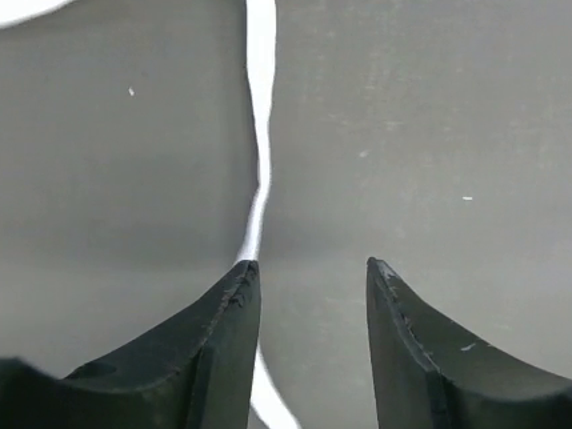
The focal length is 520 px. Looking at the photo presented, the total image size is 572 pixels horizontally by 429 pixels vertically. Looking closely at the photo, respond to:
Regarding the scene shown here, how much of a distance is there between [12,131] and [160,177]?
0.175 feet

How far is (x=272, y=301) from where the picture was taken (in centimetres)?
20.1

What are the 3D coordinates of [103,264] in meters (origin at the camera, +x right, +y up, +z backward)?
(-0.067, -0.018, -0.196)

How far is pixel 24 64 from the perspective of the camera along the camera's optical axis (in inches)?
7.13

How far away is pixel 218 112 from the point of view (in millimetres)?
187

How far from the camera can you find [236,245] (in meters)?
0.20

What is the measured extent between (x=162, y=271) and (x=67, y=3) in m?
0.10

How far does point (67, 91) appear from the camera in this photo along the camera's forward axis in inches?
7.22

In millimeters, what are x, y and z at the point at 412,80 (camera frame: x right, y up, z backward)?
(46, 49, -187)

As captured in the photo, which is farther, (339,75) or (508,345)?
(508,345)

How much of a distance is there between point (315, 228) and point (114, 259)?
0.248 ft

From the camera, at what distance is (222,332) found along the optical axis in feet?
0.31

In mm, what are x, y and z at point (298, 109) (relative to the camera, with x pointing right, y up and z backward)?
(4, 38, -188)

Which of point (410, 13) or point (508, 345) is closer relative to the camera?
point (410, 13)

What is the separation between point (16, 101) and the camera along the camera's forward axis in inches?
7.22

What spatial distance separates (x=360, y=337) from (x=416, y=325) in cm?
11.3

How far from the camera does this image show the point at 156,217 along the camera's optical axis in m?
0.19

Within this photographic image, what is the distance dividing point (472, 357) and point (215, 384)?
0.04 m

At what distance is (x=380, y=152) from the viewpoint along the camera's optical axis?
7.55 inches

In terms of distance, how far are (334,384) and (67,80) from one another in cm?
15.1
